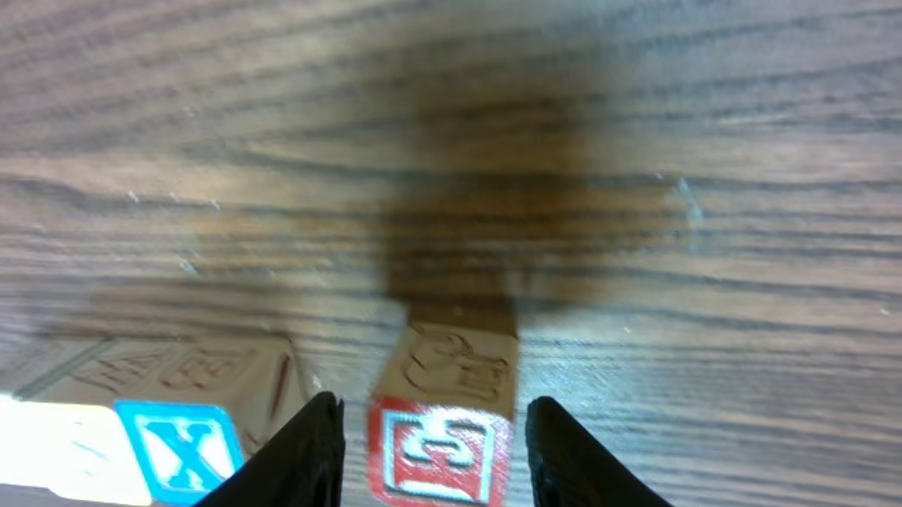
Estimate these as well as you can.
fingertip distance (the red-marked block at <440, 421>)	0.6 centimeters
